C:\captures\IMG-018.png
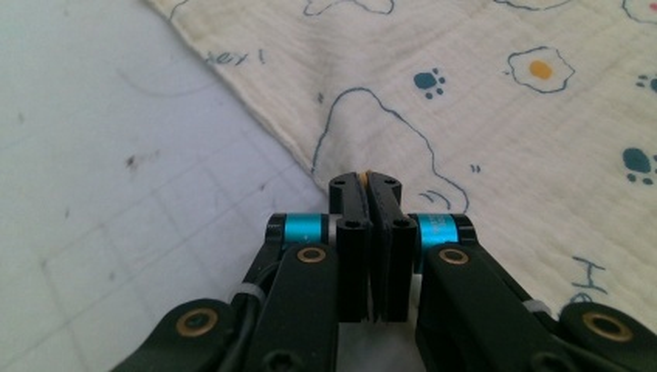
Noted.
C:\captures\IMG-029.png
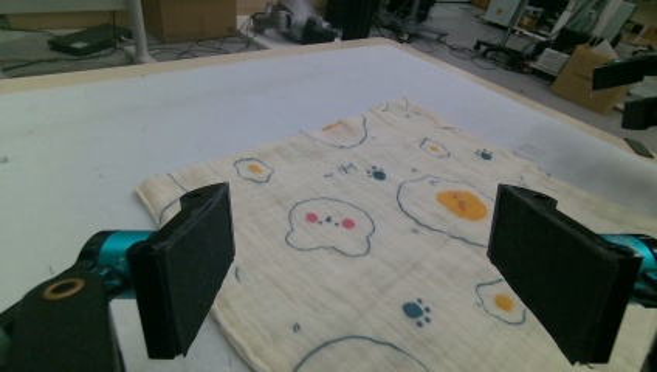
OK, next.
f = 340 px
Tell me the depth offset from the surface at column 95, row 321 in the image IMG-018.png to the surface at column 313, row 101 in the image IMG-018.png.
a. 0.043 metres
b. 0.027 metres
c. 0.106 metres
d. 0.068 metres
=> a
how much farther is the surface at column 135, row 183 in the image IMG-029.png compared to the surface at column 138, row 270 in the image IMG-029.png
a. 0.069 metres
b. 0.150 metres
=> b
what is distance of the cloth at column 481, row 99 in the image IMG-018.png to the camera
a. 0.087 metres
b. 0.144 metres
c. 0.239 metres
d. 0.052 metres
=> b
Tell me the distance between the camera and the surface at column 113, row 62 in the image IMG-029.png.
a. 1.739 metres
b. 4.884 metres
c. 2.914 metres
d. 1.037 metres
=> a
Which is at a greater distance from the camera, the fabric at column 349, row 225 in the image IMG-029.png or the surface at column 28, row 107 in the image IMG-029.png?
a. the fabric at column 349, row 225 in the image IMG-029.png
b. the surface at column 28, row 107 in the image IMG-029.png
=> b
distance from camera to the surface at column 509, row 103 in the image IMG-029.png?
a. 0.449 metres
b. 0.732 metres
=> a
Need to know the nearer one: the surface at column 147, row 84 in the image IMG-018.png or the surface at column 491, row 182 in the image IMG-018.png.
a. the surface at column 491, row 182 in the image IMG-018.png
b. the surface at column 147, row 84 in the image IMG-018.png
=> a
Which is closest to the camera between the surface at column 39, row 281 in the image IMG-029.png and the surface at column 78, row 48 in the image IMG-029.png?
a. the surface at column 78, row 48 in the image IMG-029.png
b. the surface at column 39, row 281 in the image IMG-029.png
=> b
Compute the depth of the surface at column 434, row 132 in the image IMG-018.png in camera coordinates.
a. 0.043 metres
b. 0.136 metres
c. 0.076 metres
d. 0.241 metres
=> b
